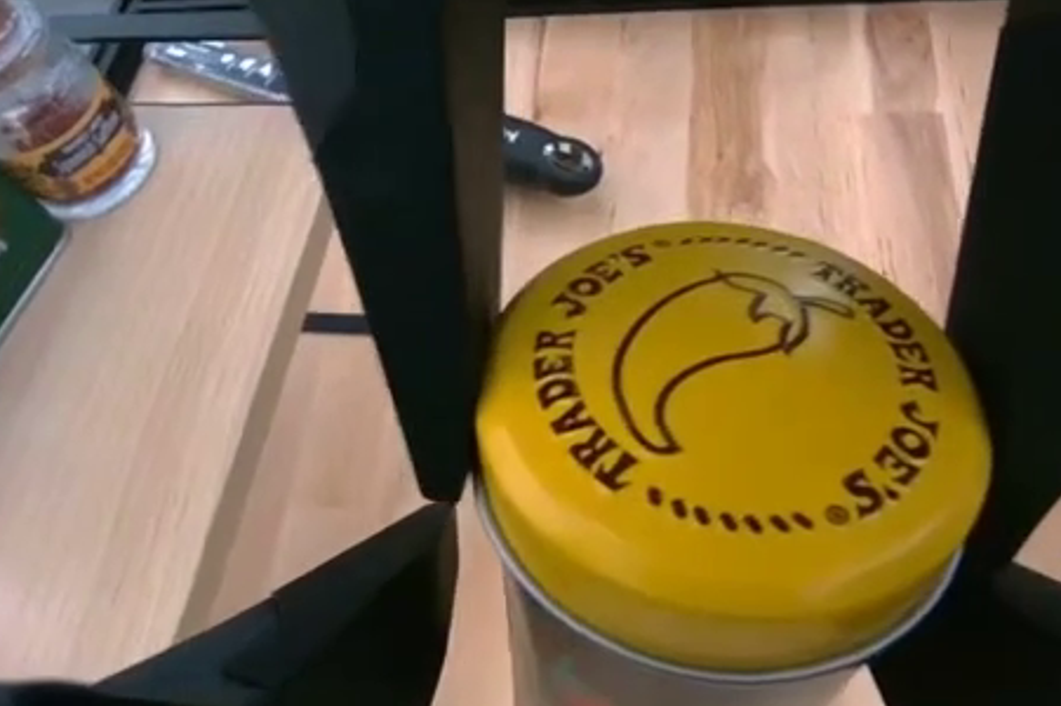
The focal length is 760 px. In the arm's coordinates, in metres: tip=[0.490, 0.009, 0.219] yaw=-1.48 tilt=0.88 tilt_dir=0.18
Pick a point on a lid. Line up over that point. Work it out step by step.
Lid: at (735, 441)
Going straight down, the gripper lands at: (657, 538)
Error right in the image ~ 0.008 m
Error up in the image ~ -0.010 m (measured parallel to the ground, though from here the point appears above the landing spot)
Image right, in the arm's axes = (cos(yaw), sin(yaw)) = (cos(-1.48), sin(-1.48)) = (0.091, -0.996)
Image up, in the arm's axes = (-sin(yaw), cos(yaw)) = (0.996, 0.091)
Move = error right * image right + error up * image up = 0.008 * (0.091, -0.996) + (-0.010) * (0.996, 0.091) = (-0.009, -0.009) m
Goal = tip + move = (0.490, 0.009) + (-0.009, -0.009) = (0.481, 0.000) m
Distance to move = sqrt((-0.009)**2 + (-0.009)**2) = 0.013 m
Lined up already (within 0.02 m)? 0.013 < 0.02, so yes
